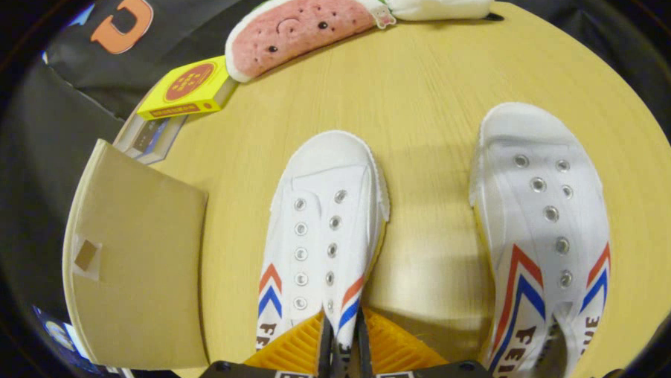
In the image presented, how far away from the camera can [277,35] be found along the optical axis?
29.1cm

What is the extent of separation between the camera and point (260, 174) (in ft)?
0.85

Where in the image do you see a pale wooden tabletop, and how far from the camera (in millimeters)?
(423,90), 218 millimeters

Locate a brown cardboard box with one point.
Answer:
(140, 280)

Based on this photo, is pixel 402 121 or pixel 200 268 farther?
pixel 200 268

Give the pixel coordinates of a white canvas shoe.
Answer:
(323, 225)

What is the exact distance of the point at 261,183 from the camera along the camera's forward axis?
0.25 meters

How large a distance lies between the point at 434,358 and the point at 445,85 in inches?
10.35

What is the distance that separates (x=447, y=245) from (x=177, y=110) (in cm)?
53.8

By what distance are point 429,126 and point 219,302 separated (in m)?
0.29

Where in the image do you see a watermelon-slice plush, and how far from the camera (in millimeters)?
[304, 27], 282 millimeters

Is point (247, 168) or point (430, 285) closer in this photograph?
point (430, 285)

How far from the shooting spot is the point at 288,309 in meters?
0.13

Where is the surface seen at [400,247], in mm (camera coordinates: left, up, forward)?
(-45, -47, 159)

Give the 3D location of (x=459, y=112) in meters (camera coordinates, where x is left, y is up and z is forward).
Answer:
(-0.112, 0.083, 0.189)

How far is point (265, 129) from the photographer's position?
0.30 m

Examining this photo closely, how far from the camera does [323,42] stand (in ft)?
1.06

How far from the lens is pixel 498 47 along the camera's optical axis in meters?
0.20

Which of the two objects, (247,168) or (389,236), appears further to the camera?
(247,168)

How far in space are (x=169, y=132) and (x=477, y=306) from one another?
645mm

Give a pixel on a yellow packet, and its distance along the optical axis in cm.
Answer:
(185, 90), 40.2 cm

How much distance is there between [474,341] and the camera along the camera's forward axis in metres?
0.10
